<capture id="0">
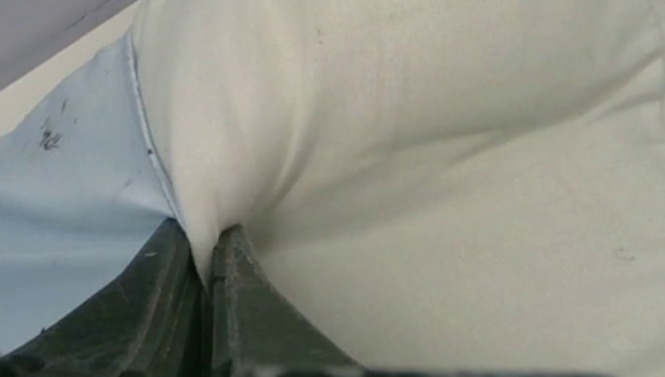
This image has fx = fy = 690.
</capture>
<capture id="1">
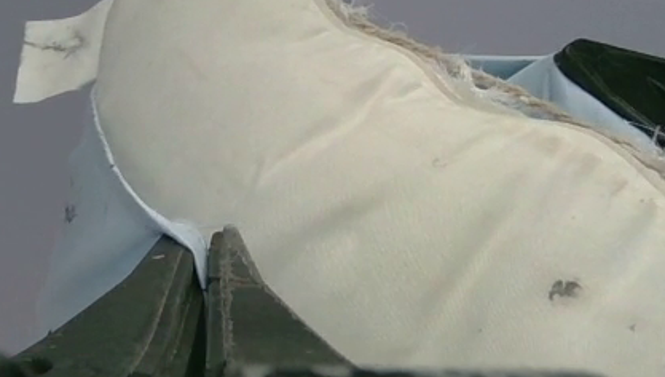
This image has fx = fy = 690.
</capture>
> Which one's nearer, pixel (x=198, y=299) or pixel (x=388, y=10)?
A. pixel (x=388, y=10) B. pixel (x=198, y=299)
B
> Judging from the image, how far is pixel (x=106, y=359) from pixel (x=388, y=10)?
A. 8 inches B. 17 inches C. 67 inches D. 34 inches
D
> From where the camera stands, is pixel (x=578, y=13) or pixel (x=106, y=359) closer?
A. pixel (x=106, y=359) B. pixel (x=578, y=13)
A
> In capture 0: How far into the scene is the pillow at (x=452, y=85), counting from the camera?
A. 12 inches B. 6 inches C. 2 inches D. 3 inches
B
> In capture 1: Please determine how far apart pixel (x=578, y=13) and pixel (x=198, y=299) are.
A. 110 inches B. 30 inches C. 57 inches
B
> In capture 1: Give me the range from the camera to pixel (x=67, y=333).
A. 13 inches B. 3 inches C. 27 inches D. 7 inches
B
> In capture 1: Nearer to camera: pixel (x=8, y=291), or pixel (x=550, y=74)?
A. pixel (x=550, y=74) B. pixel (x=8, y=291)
A
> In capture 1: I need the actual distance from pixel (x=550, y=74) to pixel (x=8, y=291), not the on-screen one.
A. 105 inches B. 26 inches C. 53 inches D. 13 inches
B
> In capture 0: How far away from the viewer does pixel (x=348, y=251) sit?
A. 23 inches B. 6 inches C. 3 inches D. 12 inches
B
